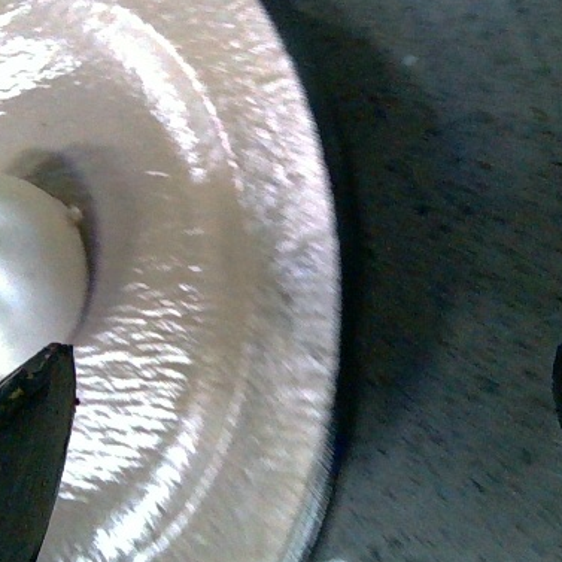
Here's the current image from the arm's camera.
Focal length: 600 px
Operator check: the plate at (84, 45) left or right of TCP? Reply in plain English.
To center on the plate at (84, 45), the arm must translate left.

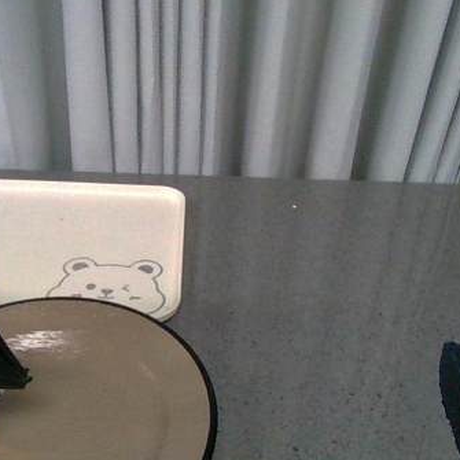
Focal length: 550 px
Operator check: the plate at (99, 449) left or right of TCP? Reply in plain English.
To center on the plate at (99, 449), the arm must translate left.

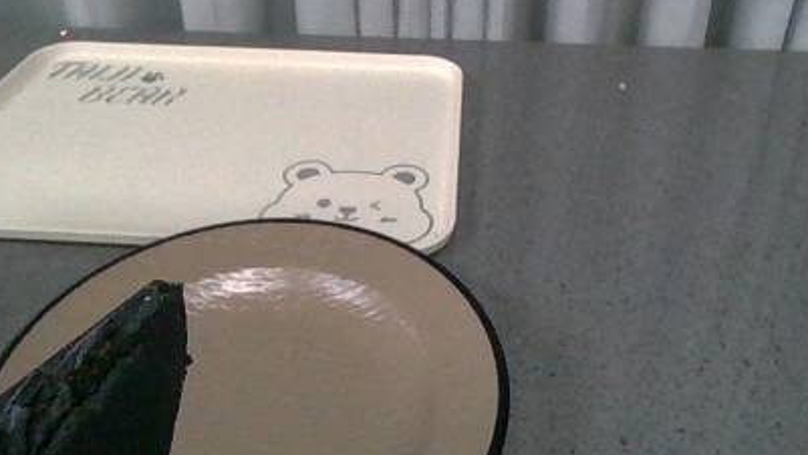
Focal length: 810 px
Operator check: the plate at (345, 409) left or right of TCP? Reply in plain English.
To center on the plate at (345, 409), the arm must translate left.

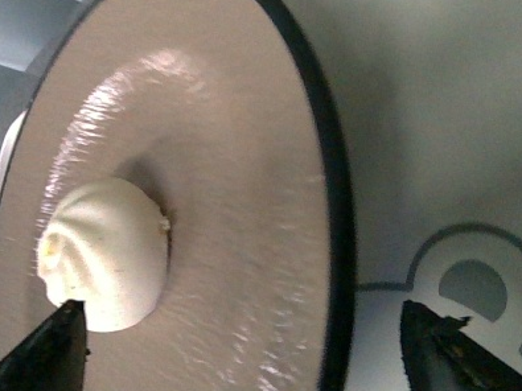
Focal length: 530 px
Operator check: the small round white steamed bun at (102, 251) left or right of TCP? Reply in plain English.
To center on the small round white steamed bun at (102, 251), the arm must translate left.

